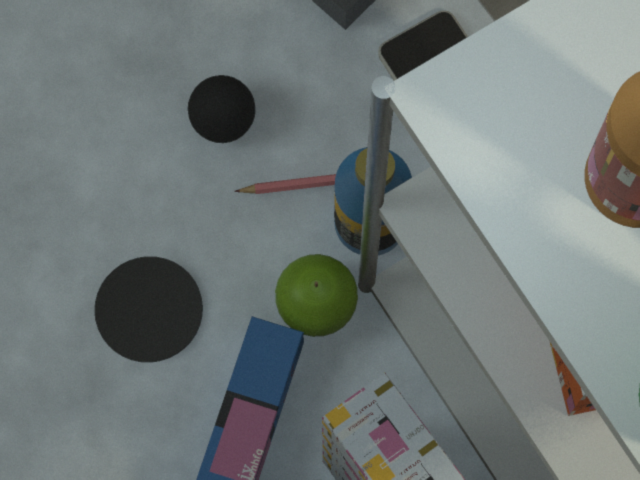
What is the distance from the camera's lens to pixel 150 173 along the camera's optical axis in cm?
150.2

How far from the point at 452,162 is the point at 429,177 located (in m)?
0.23

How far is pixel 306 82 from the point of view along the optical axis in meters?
1.52

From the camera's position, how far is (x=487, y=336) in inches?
48.02

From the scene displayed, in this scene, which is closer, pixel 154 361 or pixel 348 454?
pixel 348 454

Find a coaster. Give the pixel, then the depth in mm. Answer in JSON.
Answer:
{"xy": [148, 309], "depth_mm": 1466}

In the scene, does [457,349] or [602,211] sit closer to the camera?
[602,211]

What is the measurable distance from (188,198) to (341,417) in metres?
0.33

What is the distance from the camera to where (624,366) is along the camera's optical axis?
3.232ft

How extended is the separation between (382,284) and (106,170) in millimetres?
254

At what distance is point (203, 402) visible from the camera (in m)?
1.45

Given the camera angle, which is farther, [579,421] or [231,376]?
[231,376]

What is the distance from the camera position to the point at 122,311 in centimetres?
146.6

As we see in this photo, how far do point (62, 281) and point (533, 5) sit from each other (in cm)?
57.6

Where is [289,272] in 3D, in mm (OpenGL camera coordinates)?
(-24, -26, -1425)

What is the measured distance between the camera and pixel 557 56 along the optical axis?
1.03m

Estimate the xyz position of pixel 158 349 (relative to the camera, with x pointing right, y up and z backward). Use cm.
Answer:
(-13.2, -9.0, -145.7)

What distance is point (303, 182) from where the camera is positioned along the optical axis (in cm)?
149.0
